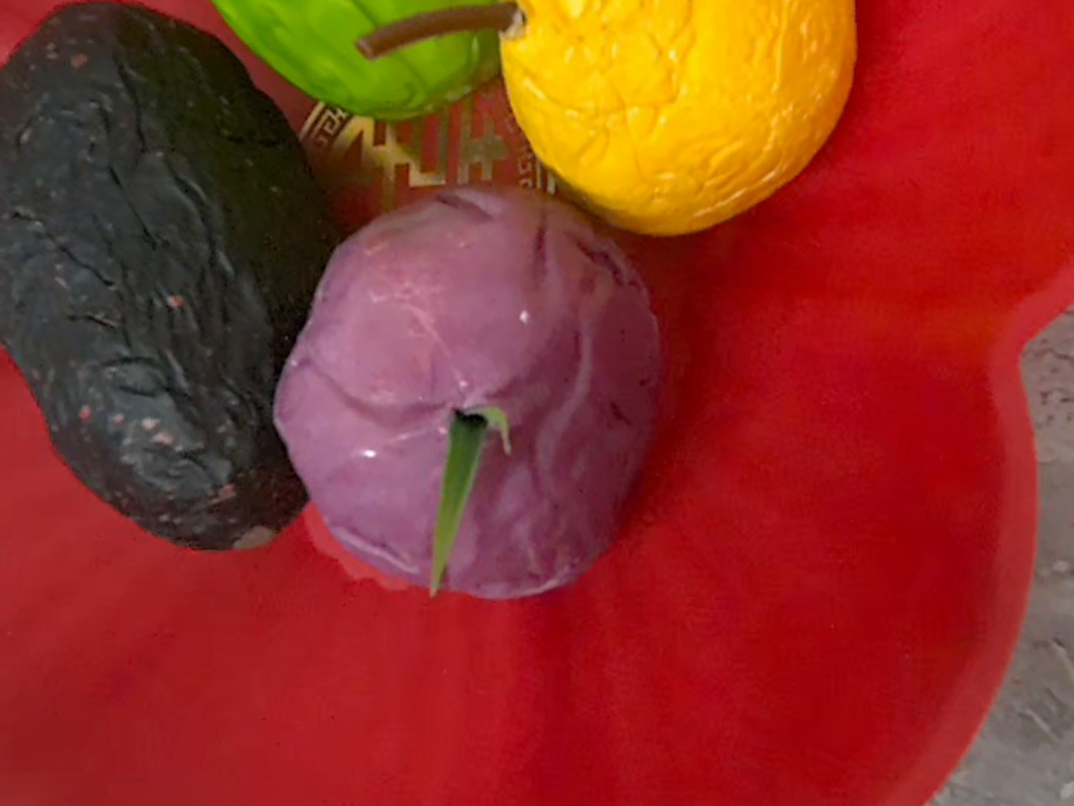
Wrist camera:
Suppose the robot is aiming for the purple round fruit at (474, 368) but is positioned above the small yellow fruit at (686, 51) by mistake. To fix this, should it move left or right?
left

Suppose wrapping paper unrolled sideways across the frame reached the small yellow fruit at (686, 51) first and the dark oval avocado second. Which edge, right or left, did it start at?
right

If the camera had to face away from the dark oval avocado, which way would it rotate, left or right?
right

